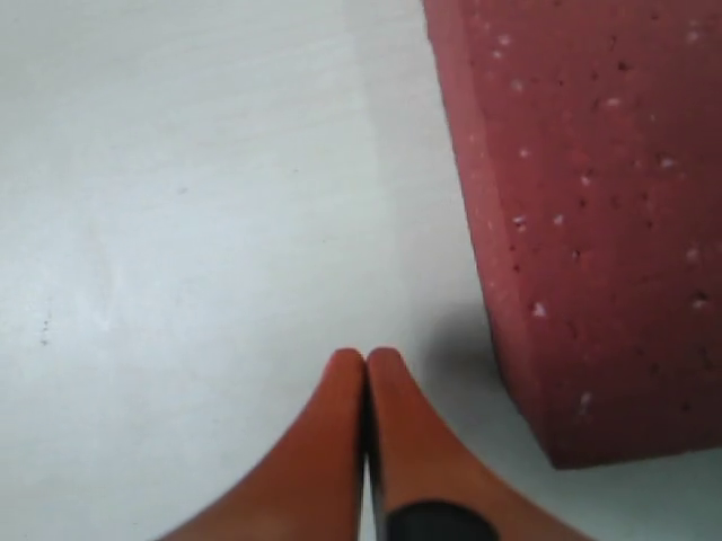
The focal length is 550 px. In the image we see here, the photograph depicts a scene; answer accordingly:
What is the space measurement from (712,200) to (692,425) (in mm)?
40

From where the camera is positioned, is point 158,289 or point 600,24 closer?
point 600,24

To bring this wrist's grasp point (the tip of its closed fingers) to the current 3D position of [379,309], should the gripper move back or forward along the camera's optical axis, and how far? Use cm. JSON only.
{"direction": "forward", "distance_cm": 3.2}

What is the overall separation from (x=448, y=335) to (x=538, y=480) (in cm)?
4.5

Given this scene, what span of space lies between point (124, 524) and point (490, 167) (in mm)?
139

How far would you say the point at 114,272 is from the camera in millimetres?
155

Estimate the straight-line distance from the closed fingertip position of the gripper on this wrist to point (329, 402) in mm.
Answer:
29

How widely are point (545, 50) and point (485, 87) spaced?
0.040 ft

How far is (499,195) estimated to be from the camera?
0.10 m

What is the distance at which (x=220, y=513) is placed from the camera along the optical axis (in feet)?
0.21

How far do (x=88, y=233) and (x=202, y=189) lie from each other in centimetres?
3.4

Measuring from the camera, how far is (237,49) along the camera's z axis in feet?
0.50

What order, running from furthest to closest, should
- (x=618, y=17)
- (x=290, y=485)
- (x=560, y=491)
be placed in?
(x=560, y=491)
(x=618, y=17)
(x=290, y=485)

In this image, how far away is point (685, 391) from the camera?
10.0 centimetres

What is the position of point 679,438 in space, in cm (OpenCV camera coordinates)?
(5.7, 3.5, 10.0)

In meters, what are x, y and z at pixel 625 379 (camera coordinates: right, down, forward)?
(0.048, 0.024, 0.101)

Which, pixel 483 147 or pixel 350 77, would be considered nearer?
pixel 483 147

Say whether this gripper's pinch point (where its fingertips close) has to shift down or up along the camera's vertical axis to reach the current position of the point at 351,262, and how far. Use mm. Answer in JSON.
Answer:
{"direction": "up", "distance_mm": 27}

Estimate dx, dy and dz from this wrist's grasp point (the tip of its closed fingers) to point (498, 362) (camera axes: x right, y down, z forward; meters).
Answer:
(0.035, -0.001, 0.026)

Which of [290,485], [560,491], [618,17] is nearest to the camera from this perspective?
[290,485]

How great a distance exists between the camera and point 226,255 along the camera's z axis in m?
0.15

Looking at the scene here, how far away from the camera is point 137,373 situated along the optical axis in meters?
0.15

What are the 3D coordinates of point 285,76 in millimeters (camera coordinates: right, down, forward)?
(-20, -46, 152)

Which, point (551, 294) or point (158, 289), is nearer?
point (551, 294)

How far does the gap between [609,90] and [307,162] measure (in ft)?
0.26

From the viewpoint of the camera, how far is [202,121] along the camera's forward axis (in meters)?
0.15

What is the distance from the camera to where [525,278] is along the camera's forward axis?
0.10 m
